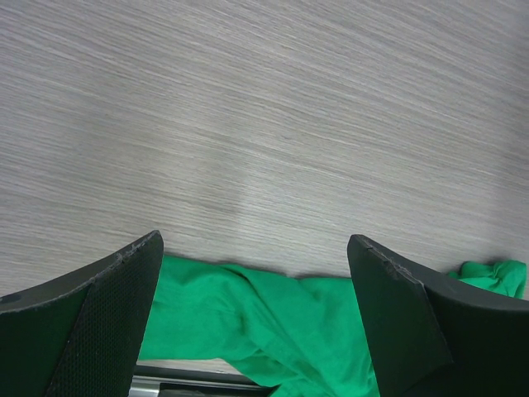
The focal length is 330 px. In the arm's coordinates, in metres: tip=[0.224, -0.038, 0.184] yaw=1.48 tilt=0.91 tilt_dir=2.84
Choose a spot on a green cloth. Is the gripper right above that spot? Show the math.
Green cloth: pixel (291, 332)
Spot straight below the gripper: (213, 219)
Offset right in the picture ≈ 0.068 m
Offset up in the picture ≈ -0.104 m
Picture right, in the arm's axes = (cos(yaw), sin(yaw)) = (cos(1.48), sin(1.48)) = (0.091, 0.996)
Picture up, in the arm's axes = (-sin(yaw), cos(yaw)) = (-0.996, 0.091)
Move = offset right × picture right + offset up × picture up = 0.068 × (0.091, 0.996) + (-0.104) × (-0.996, 0.091) = (0.110, 0.058) m
Goal = tip + move = (0.224, -0.038) + (0.110, 0.058) = (0.334, 0.020) m
Length of the move = √(0.110² + 0.058²) = 0.124 m
Lined up (within 0.02 m)? 0.124 ≥ 0.02, so no
